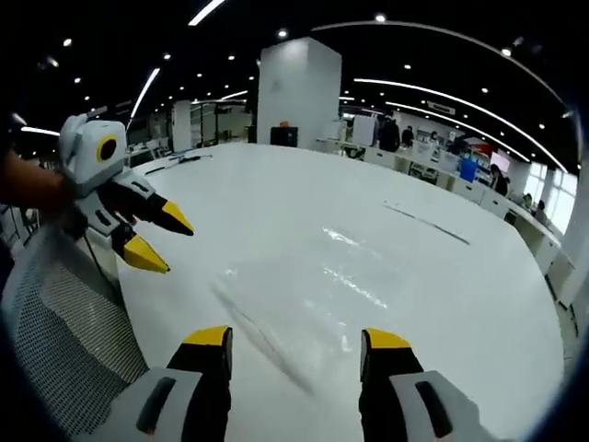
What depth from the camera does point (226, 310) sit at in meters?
0.197

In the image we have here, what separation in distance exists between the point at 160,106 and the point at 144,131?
2.513 feet

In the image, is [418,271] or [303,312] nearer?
[303,312]

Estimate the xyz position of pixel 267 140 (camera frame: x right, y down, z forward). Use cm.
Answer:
(-39.5, -132.4, 251.4)

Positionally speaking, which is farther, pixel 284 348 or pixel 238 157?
pixel 238 157

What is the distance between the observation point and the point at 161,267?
143mm

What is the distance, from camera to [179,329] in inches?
6.49

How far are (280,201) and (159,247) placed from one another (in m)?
0.289

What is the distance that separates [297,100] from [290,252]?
253.0 cm

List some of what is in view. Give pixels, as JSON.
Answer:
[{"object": "table", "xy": [460, 304]}]

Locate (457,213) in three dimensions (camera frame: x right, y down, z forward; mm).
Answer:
(595, -75, 524)

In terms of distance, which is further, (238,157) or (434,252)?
(238,157)

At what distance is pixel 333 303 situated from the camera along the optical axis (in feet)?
0.711

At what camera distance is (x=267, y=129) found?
7.975ft

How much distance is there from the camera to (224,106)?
420.0 cm

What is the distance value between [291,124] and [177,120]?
3.564 metres

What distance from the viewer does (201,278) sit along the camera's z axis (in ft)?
0.767

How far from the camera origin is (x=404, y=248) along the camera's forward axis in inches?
12.67
